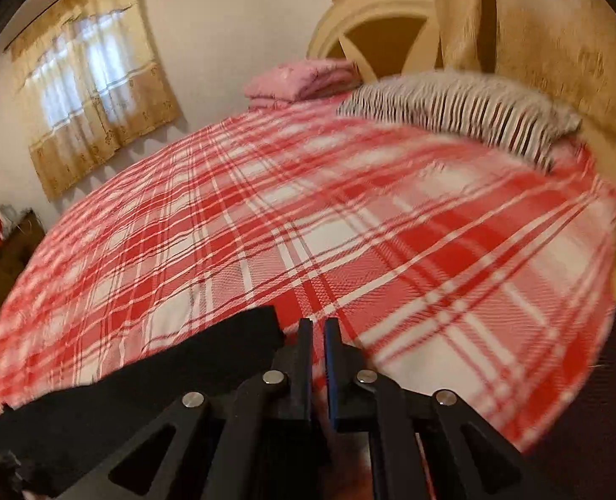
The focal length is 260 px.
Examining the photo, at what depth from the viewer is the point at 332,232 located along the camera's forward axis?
0.230m

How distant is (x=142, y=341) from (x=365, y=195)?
0.865 feet

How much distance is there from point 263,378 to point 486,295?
131 millimetres

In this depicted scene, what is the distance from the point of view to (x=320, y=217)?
256 millimetres

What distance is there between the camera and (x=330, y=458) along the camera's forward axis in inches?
3.47

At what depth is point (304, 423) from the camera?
6.2 cm

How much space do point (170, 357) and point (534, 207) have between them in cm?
31.9

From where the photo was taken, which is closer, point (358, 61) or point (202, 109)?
point (358, 61)

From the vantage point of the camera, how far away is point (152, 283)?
27.2 cm

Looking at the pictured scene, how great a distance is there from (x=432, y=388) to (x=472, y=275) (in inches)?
3.10

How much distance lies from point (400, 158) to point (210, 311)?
0.315 meters

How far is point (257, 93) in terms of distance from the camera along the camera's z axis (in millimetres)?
1078

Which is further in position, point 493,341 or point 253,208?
point 253,208

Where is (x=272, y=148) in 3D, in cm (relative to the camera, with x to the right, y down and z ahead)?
(-7.8, -22.4, 53.7)

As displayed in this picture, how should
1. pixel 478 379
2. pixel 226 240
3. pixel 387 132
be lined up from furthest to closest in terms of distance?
pixel 387 132 → pixel 226 240 → pixel 478 379

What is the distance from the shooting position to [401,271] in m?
0.164

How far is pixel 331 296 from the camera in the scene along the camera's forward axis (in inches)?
6.64

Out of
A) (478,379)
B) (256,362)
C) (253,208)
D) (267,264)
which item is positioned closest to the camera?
(478,379)

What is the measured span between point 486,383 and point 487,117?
0.439 metres

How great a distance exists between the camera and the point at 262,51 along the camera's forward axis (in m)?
1.649

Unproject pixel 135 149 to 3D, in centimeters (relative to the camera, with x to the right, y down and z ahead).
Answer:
(-142.6, -83.8, 167.6)

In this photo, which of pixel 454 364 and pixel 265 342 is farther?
pixel 265 342

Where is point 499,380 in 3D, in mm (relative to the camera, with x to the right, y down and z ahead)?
(93, 63, 88)
